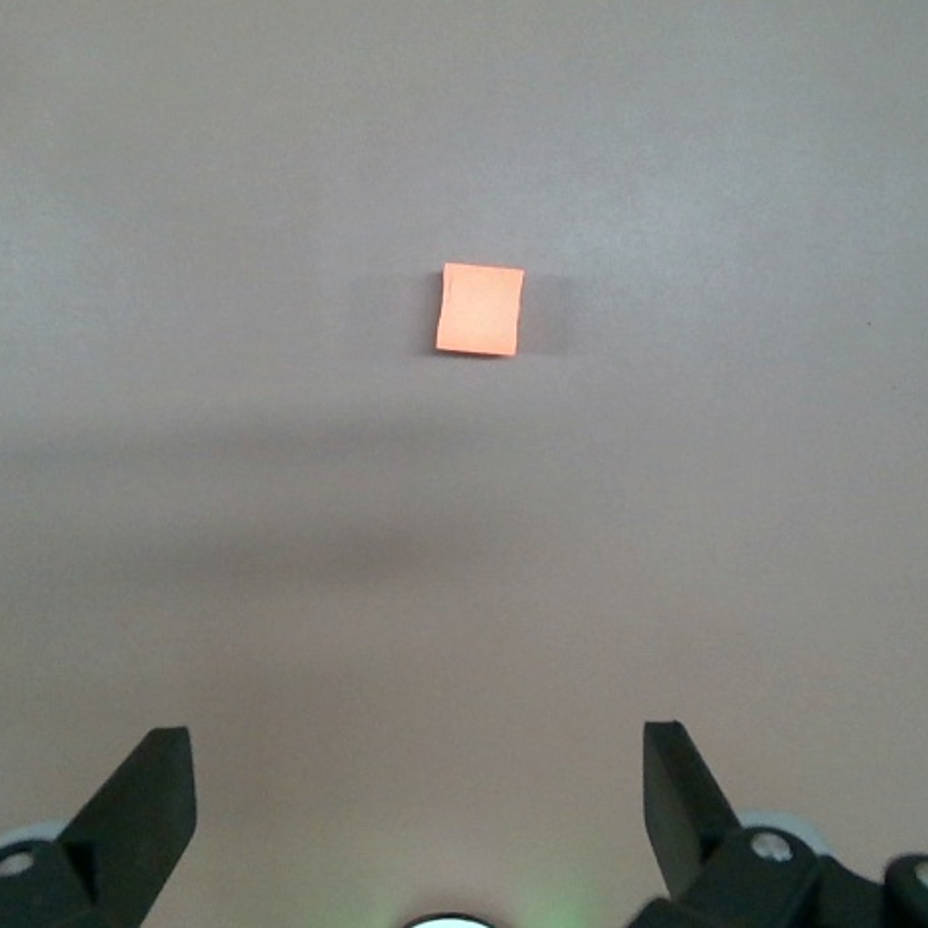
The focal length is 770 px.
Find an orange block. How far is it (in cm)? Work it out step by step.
Pixel: (479, 293)
Opposite edges: (475, 353), (484, 269)
Span in pixels = sqrt((484 - 475)**2 + (353 - 269)**2) = 84 px
Actual span ~ 6.3 cm
Distance from the camera = focal length * actual span / span in pixels = 770 * 6.3 / 84 = 57.8 cm
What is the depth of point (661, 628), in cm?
67.1
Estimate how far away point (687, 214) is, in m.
0.607
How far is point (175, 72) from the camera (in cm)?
60.1
